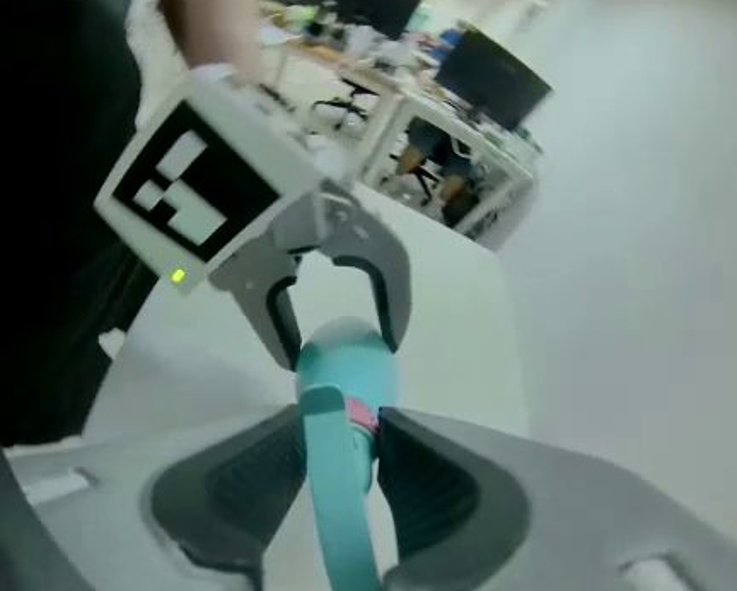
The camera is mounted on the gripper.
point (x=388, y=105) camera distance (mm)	1162
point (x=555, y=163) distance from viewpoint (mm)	1302
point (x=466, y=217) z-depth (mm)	1721
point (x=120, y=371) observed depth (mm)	203
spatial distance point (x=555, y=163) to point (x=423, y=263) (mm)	1530
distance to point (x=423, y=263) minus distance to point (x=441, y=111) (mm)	-641
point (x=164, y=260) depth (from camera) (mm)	98
